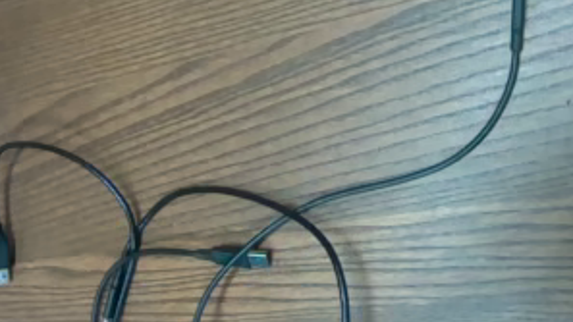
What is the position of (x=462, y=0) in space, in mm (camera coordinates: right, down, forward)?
(101, -92, 349)

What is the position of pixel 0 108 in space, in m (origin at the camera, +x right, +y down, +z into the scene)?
(-0.220, -0.041, 0.497)

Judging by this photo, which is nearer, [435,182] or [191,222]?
[435,182]

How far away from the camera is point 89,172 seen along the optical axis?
0.46m

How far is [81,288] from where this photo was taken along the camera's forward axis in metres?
0.47

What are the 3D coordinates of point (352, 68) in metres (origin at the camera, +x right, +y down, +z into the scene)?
(0.041, -0.057, 0.379)

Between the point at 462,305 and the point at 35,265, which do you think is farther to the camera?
the point at 35,265

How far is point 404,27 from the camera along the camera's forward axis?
0.36 meters

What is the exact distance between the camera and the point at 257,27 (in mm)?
403

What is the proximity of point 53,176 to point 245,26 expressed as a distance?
19.1cm

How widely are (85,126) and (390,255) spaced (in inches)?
9.47

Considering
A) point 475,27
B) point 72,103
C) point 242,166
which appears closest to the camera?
point 475,27

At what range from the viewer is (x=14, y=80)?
490 millimetres

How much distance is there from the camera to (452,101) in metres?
0.35

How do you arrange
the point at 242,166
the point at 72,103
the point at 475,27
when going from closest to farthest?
1. the point at 475,27
2. the point at 242,166
3. the point at 72,103

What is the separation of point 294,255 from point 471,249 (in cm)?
11.1

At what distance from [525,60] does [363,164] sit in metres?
0.11

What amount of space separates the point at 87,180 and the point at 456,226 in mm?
266

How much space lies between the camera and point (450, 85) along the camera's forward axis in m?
0.35

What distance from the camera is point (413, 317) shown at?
37.1 cm

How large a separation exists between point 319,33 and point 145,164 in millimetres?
155

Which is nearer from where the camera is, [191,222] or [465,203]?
[465,203]

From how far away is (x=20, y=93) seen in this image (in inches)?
19.21
